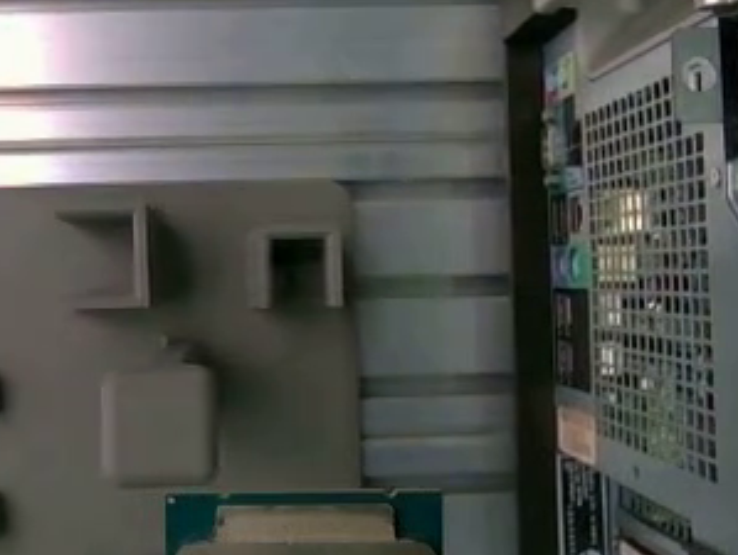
Tell me how far into the scene the spot at pixel (467, 524) sits, measured from the camera. I need it in meters. A rough figure will do. Answer: That's 0.41 m.
Guess how far the spot at pixel (682, 28) is from the lens. I need it in meters. A rough figure will do. Answer: Close to 0.26 m.
Say whether the spot at pixel (707, 455) is located less than 0.39 m from the camera that shot this. Write 1 for yes and 0 for no. Answer: 1
